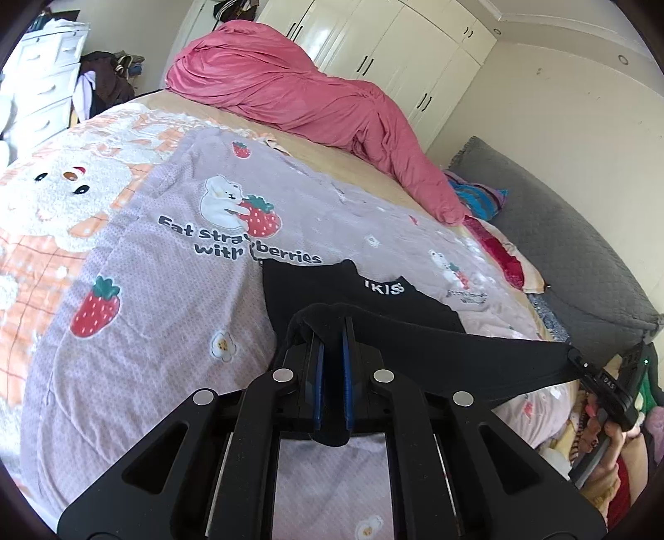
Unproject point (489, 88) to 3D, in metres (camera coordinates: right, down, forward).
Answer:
(1.754, -1.961, 1.924)

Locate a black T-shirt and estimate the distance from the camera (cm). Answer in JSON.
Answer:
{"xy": [315, 287], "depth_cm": 34.4}

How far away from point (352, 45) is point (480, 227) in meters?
2.113

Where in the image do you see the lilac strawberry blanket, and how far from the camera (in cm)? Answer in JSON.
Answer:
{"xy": [166, 332], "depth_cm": 20.4}

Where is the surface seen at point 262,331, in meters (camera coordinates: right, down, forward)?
(-0.076, 0.073, 0.267)

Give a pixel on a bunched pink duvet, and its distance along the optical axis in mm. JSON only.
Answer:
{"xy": [311, 91], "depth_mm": 930}

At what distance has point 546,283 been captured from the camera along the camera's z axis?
1.104 metres

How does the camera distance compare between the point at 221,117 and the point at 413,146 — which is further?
the point at 413,146

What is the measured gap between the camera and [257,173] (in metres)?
0.526

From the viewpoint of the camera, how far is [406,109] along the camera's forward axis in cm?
238.3

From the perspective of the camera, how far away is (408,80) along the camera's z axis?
2.143m

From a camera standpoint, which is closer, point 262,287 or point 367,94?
point 262,287

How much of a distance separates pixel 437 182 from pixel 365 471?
4.178 ft

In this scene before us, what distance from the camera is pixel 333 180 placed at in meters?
0.756

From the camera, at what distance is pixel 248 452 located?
45 millimetres

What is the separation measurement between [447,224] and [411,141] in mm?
514

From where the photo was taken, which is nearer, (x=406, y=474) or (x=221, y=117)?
(x=406, y=474)

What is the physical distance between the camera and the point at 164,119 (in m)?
0.559

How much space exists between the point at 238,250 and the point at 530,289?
1376 millimetres

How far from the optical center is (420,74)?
2.087 m
